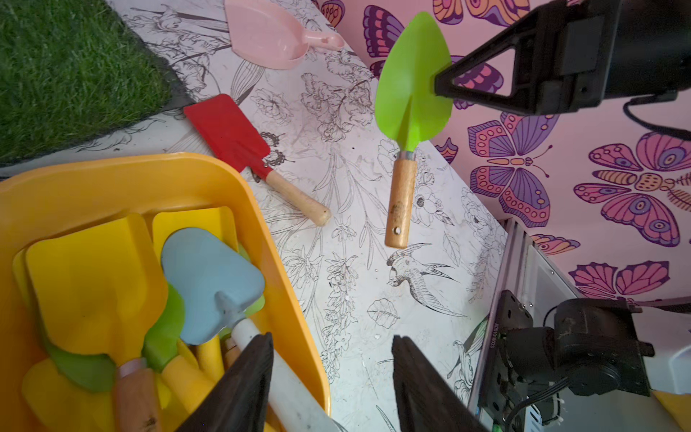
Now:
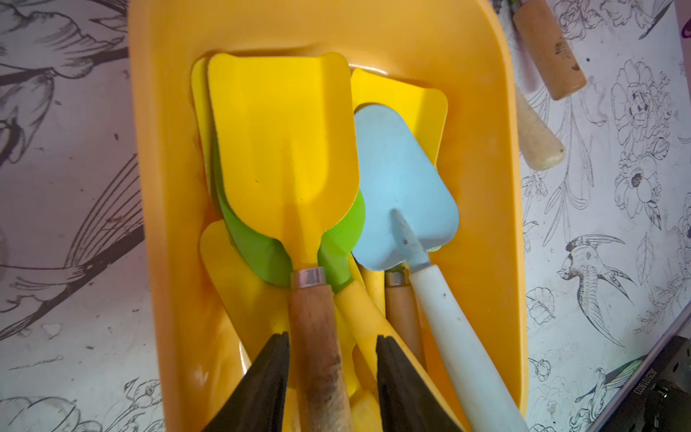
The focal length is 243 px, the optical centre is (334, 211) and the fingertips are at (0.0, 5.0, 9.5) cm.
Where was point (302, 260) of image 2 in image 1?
[123, 359]
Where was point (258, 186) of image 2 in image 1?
[86, 319]
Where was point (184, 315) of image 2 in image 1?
out of view
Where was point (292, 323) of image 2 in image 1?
[112, 412]
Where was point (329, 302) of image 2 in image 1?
[144, 380]
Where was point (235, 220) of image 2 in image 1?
[62, 353]
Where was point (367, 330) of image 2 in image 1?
[184, 389]
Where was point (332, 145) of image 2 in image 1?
[147, 268]
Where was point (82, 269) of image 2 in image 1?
out of view
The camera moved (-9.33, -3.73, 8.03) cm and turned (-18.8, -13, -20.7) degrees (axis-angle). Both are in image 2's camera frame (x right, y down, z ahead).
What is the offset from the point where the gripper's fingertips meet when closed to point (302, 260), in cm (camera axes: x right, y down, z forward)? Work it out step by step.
In image 1: (123, 359)
Lens distortion: small
Corrected for the turn = (123, 359) rotated by (18.8, 13, 20.7) degrees = (200, 199)
Parallax in x = 200 - 302 = -102 px
Pixels from centre = 200 - 334 = -134 px
Depth = (focal length × move right - pixels from centre × move ahead) / parallax = (243 × (-9.33) - (-134) × 8.03) / (-102) = (-2267.19 - (-1076.02)) / (-102) = -1191.17 / (-102) = 11.7 cm
Right of the camera ≈ -1.6 cm
Down from the camera ≈ 2.2 cm
Offset = (right, down, depth) - fingertips = (-1.6, 2.2, 11.7) - (0.0, 5.0, 9.5) = (-1.6, -2.8, 2.2) cm
Would the fingertips close on that exact spot? no
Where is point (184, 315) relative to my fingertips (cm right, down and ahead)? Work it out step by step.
In image 1: out of view, so can't triangulate
Estimated depth ≈ 8.6 cm
Right of the camera ≈ -5.3 cm
Down from the camera ≈ 3.5 cm
Offset = (right, down, depth) - fingertips = (-5.3, 3.5, 8.6) - (0.0, 5.0, 9.5) = (-5.3, -1.5, -0.9) cm
Would the fingertips close on that exact spot? no
